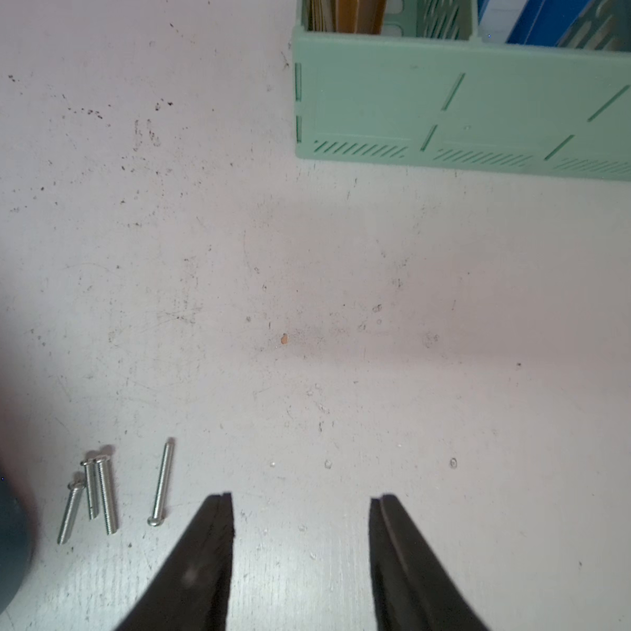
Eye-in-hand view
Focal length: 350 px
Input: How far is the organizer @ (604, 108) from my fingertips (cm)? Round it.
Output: Close to 24 centimeters.
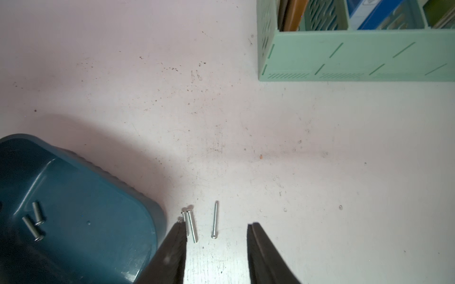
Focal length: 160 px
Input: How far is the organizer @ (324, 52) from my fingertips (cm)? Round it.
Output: Close to 23 centimeters.
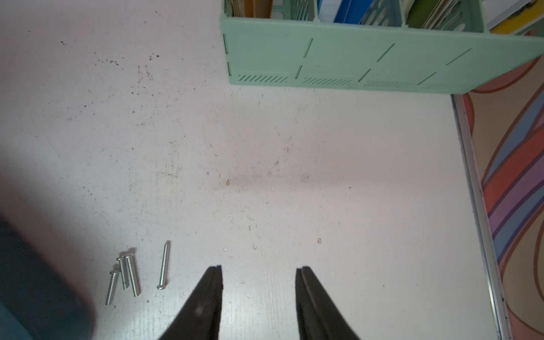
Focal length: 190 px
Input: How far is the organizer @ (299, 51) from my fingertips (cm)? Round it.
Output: Close to 19 centimeters.
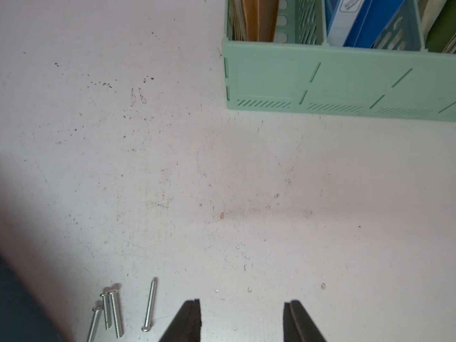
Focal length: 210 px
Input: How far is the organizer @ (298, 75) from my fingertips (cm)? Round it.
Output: Close to 19 centimeters.
